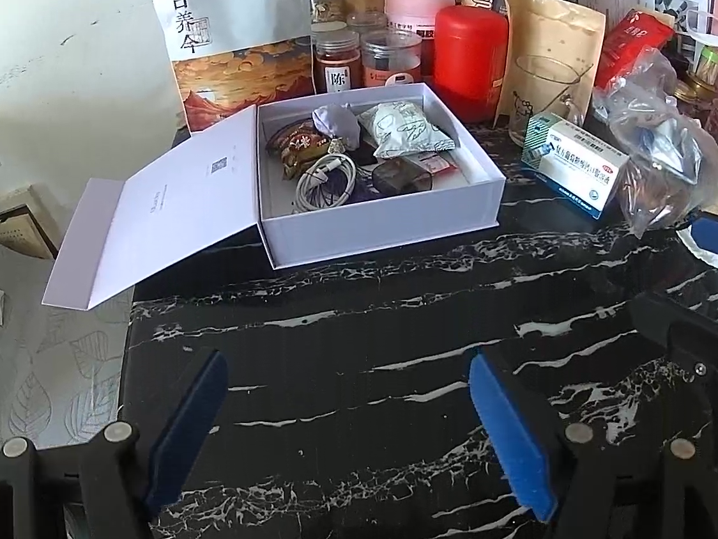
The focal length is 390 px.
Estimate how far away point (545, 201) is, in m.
0.403
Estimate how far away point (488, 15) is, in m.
0.432
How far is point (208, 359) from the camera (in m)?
0.105
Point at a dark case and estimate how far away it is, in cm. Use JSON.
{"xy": [400, 179], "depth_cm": 37.9}
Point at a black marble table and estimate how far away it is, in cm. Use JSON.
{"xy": [356, 343], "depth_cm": 30.0}
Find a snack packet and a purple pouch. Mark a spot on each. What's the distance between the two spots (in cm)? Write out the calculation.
Snack packet: at (404, 128), depth ≈ 41.0 cm
Purple pouch: at (336, 122), depth ≈ 42.1 cm
Difference in the image plane ≈ 7.4 cm
Depth difference = 42.1 - 41.0 = 1.1 cm
Distance = √(difference in the image plane² + depth difference²) = √(7.4² + 1.1²) = 7.5 cm
